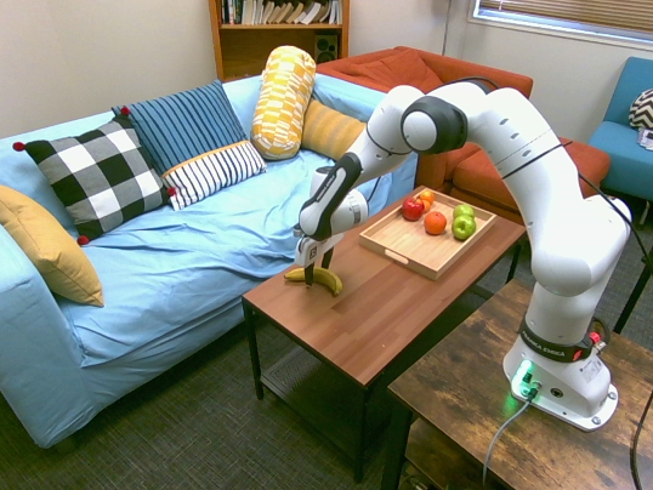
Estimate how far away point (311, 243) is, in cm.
124.5
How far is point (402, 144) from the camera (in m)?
0.96
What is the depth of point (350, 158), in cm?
100.7
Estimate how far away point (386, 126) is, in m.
0.95
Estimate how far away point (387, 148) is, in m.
0.98
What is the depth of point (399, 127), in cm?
93.6
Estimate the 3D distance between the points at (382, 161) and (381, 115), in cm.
9.5
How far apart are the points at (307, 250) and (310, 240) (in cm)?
2.6
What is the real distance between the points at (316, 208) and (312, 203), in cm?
1.7
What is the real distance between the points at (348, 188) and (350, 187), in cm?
0.4
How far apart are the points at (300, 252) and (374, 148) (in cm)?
38.4
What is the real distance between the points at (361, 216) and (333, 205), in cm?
12.5
